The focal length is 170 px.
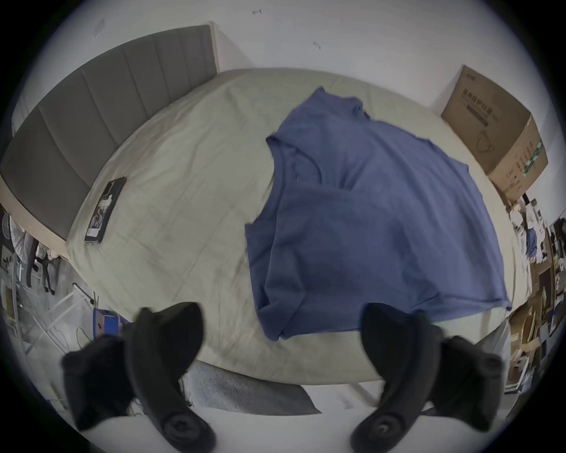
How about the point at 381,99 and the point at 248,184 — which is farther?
the point at 381,99

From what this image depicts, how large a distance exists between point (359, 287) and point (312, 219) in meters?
0.092

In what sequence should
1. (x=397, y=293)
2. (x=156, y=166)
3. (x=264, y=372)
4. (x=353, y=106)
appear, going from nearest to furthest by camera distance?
(x=264, y=372), (x=397, y=293), (x=156, y=166), (x=353, y=106)

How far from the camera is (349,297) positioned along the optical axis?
0.511 feet

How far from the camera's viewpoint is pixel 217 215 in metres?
0.206

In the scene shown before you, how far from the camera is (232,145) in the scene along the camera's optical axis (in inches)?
10.85

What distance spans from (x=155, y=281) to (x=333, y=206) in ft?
0.789

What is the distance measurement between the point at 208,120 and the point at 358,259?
1.409ft

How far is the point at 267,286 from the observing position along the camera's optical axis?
15.8cm

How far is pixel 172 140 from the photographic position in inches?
11.72

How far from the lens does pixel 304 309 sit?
0.494 ft

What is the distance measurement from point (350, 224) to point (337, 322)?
0.111 m

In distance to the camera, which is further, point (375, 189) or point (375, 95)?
point (375, 95)

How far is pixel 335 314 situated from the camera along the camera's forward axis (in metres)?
0.147

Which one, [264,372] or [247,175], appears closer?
[264,372]

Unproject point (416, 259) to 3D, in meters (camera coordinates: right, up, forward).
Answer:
(0.174, -0.042, 0.172)

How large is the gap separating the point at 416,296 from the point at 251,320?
196 mm

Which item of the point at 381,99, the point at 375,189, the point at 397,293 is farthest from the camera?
the point at 381,99

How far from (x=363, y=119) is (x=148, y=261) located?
20.08 inches

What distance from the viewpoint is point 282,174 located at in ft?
0.775

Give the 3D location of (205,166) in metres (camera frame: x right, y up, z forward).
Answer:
(-0.130, 0.102, 0.251)

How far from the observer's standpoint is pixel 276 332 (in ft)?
0.466

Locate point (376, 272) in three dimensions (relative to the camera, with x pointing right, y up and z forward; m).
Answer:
(0.105, -0.051, 0.166)
